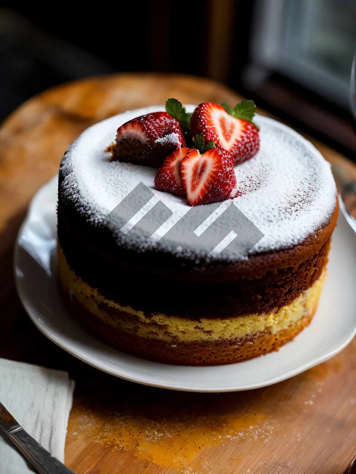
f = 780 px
Prompt: i wonder if the round cake at (194,250) is wider than 10 centimetres
Yes or no?
Response: yes

Prompt: how wide the strawberry slice at (147,139) is (cm)?
Response: about 3.5 centimetres

Prompt: How long is the green leaf at (178,113) please (cm)?
Response: about 2.7 centimetres

